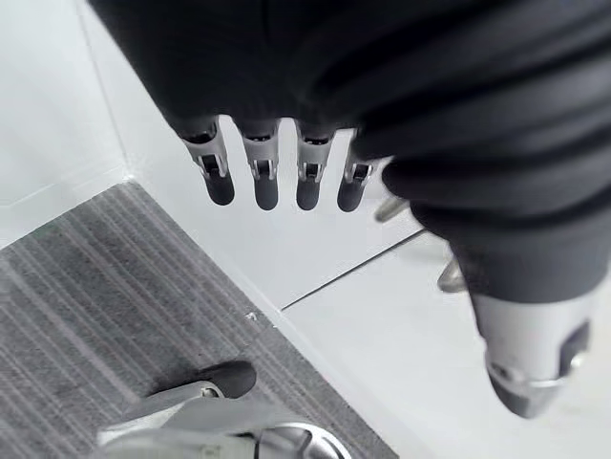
Which is the more faraway one, the spot at (544,77) or the spot at (188,103)? Tell me briefly. -> Farther: the spot at (188,103)
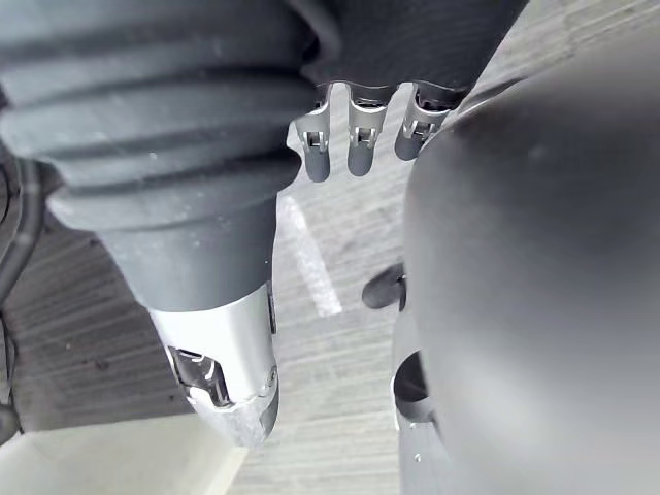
Which is the more faraway one, the spot at (519,398) or the spot at (38,57)? Tell me briefly. -> Farther: the spot at (519,398)
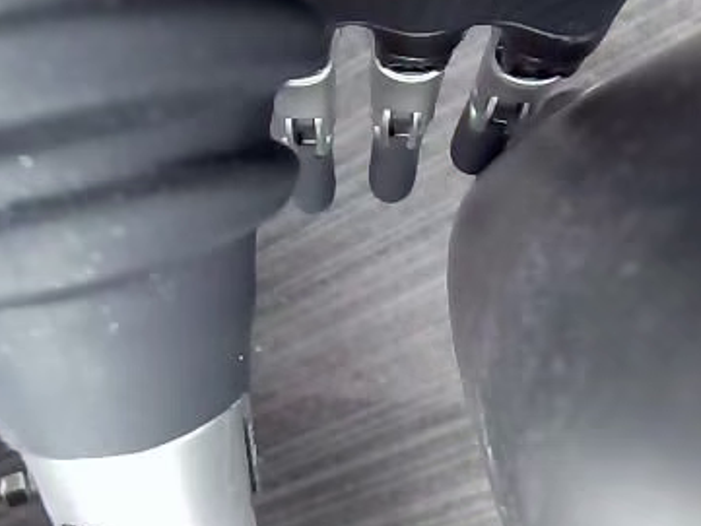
Which is the more faraway one, the spot at (346,354) or the spot at (70,342)? Tell me briefly. -> Farther: the spot at (346,354)
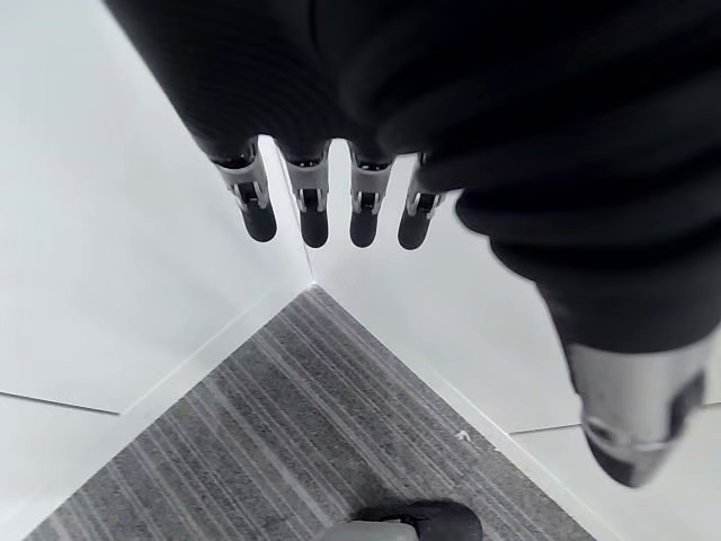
Which is the more faraway one, the spot at (243,429) or the spot at (597,284)? Tell me briefly. -> Farther: the spot at (243,429)
